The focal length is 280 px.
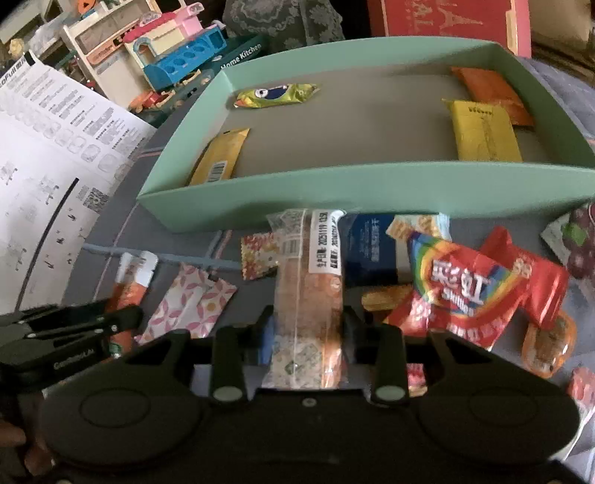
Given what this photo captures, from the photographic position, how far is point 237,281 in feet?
0.670

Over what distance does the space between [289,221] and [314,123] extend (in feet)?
0.563

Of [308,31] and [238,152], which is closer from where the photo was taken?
[238,152]

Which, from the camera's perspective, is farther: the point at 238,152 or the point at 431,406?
the point at 238,152

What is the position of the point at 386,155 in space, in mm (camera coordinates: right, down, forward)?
(68, -79, 225)

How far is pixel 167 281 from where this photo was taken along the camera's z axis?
22.2 centimetres

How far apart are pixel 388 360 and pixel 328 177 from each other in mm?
121

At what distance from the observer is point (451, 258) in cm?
14.0

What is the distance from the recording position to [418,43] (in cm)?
25.1

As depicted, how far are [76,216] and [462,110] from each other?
0.579 m

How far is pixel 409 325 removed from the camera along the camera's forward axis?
5.22 inches

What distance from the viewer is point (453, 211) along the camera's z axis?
175 millimetres

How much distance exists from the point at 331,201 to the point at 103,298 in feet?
0.848

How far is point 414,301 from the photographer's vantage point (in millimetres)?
131

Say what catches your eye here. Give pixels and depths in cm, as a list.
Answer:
- red candy bag [468, 293]: 13.2 cm
- dark green toy box [242, 56]: 70.8 cm

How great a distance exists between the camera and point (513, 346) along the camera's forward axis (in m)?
0.128

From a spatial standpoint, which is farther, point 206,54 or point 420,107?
point 206,54

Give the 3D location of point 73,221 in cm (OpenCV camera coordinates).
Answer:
(-41.5, -4.3, 35.7)
